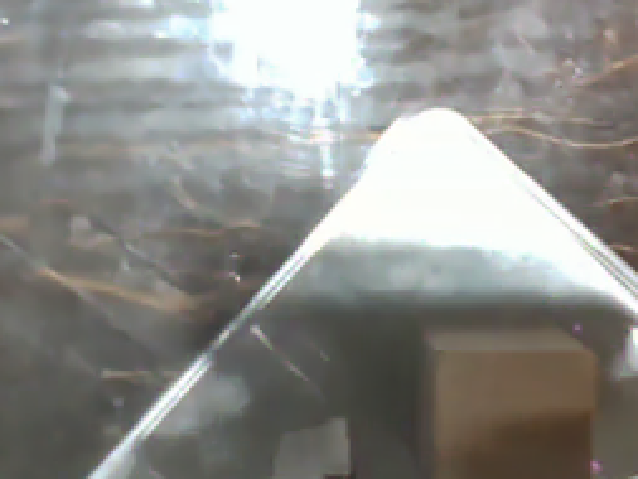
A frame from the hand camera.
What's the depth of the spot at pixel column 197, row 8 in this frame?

Somewhere near 25.4 centimeters.

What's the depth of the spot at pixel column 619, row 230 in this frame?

Somewhere near 26.3 centimeters.

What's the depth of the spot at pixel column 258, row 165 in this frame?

Somewhere near 25.8 centimeters.

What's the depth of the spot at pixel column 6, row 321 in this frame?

Somewhere near 25.9 centimeters.

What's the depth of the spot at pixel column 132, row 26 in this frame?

Somewhere near 25.4 centimeters.

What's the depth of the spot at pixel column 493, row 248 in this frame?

Somewhere near 25.8 centimeters.

